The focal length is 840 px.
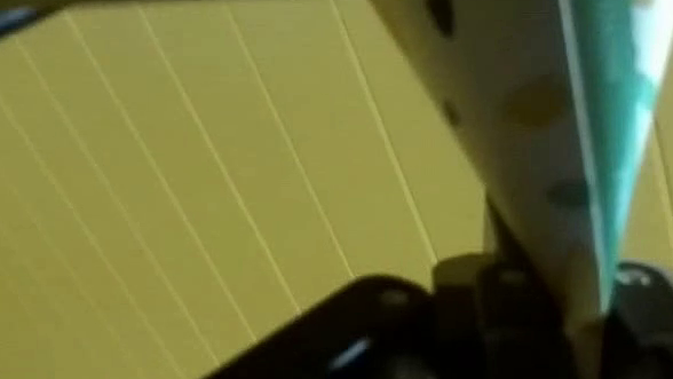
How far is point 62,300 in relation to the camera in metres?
0.982

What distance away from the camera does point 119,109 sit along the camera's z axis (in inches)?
26.19

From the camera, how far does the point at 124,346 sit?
0.982m

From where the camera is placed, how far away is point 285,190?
627 millimetres

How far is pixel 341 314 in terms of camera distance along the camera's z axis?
0.373 feet

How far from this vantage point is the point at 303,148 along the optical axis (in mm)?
581

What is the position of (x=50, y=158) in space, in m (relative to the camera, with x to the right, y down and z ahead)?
(-0.258, -0.029, 0.774)

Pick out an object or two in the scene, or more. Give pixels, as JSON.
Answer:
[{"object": "paper cup", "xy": [532, 108]}]

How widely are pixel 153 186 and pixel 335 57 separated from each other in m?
0.273

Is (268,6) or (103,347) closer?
(268,6)

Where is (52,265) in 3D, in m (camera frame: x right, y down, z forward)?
(-0.305, 0.079, 0.930)

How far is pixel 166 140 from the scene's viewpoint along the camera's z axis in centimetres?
66.0

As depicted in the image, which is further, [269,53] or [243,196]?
[243,196]

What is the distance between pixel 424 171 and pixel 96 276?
0.482 metres

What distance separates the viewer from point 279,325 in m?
0.119

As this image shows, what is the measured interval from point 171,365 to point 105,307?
0.869 metres

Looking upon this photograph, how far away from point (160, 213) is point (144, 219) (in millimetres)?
28

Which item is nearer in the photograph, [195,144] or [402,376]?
[402,376]
